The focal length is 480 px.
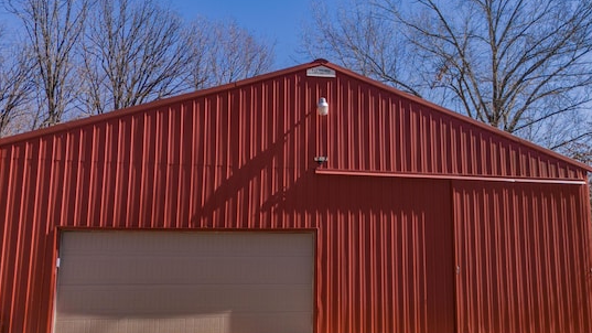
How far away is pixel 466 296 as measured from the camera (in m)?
8.42

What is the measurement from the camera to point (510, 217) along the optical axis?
8845mm

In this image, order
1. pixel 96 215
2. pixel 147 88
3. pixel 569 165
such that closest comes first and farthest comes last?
pixel 96 215 → pixel 569 165 → pixel 147 88

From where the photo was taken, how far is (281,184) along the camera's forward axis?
818 cm

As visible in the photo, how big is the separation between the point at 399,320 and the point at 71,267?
5444 millimetres

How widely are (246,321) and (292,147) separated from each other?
3028 mm

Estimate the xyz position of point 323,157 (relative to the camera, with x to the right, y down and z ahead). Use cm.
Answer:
(48, -16, 840)

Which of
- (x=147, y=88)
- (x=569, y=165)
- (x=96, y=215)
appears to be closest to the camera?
(x=96, y=215)

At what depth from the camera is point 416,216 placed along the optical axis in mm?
8566

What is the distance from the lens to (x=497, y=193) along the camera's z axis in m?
8.87

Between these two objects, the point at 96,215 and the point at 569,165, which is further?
the point at 569,165

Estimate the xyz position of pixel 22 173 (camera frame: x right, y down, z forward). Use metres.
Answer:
(-4.23, 0.11, 7.39)

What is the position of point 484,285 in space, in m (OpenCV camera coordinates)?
(3.36, 2.11, 8.52)

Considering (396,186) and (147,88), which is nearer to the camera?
(396,186)

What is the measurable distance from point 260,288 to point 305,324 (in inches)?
38.3

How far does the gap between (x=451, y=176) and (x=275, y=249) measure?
11.4ft

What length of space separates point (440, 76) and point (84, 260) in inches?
609

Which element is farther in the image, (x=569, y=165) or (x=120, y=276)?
(x=569, y=165)

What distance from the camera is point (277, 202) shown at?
812 centimetres

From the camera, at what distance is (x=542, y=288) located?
870 cm

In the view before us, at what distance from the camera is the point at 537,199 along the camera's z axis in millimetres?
8985

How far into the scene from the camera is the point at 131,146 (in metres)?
7.77

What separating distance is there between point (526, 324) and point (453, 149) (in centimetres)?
338
